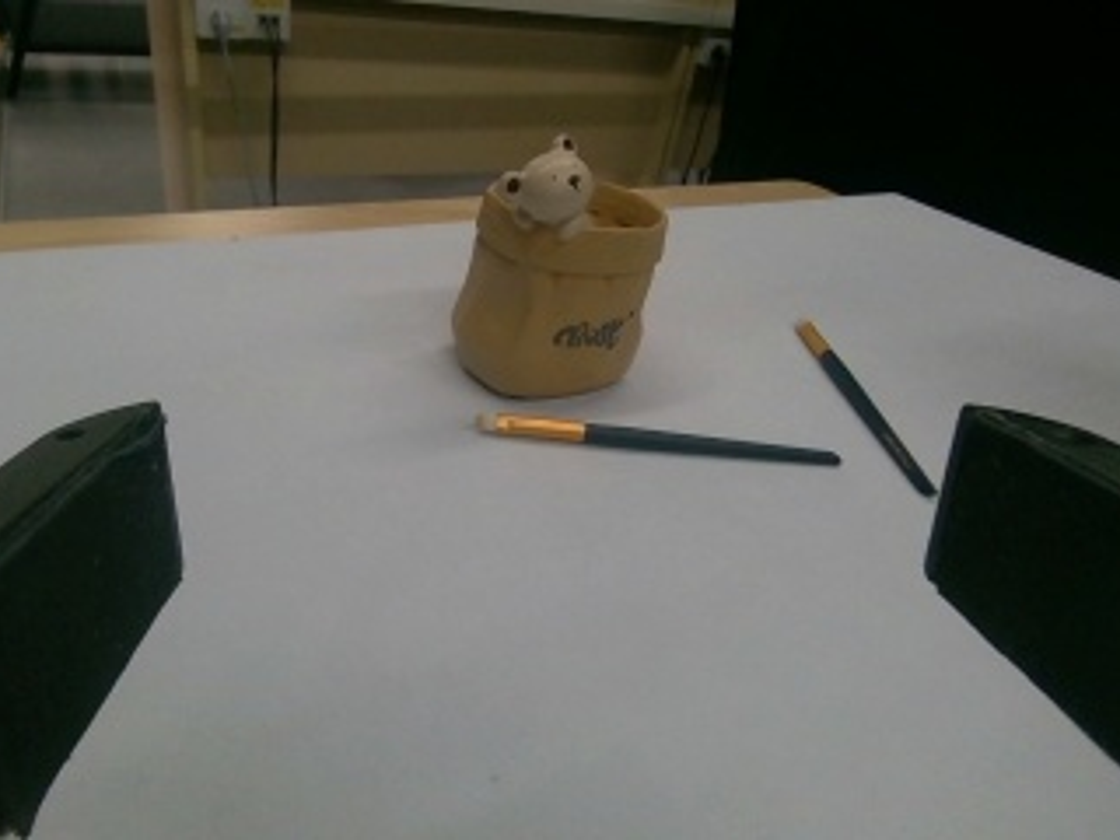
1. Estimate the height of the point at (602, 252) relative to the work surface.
7 cm
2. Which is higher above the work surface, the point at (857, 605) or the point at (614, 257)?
the point at (614, 257)
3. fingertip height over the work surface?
11 cm
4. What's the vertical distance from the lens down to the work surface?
17 cm
